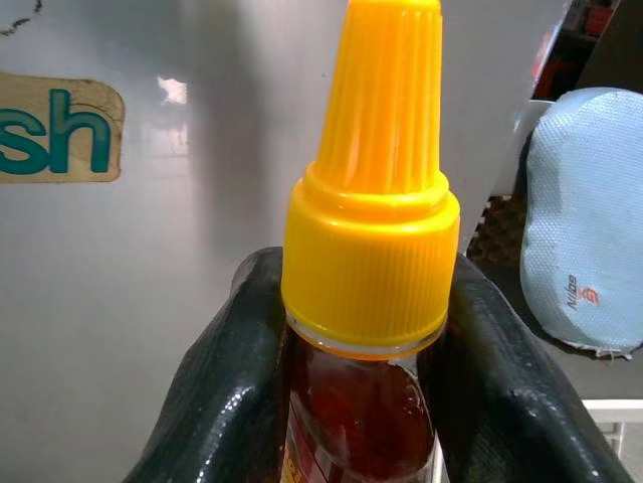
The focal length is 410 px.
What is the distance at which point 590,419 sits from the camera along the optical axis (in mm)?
57

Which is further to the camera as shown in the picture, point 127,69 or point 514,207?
point 514,207

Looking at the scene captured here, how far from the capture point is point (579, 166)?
26.73 inches

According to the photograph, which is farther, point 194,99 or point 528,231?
point 528,231

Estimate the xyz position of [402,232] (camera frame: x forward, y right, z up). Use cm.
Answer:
(5.8, 1.1, 0.0)

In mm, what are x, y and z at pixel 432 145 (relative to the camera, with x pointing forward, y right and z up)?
(60, 17, 13)

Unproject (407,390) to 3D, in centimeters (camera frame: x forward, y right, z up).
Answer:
(7.0, 1.5, -2.7)

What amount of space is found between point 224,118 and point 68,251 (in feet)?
0.319

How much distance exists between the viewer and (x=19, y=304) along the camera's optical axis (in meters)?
0.202

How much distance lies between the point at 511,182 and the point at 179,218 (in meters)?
0.683

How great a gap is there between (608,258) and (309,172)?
0.776 m

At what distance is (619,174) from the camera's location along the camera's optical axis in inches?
27.21

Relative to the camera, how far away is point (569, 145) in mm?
679

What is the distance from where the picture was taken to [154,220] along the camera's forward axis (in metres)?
0.197

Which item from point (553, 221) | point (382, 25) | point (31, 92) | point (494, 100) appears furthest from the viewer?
point (553, 221)

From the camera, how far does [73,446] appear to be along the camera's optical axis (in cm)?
27.9

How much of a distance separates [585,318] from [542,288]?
0.079 meters

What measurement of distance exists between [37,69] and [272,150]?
0.309 ft

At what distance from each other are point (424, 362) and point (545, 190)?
2.363ft

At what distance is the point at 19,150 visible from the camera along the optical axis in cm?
16.1

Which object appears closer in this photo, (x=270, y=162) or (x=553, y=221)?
(x=270, y=162)

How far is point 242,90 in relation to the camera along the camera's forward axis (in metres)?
0.175

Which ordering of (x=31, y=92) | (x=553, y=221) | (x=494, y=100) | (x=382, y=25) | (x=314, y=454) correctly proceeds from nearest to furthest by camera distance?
(x=382, y=25) < (x=314, y=454) < (x=31, y=92) < (x=494, y=100) < (x=553, y=221)
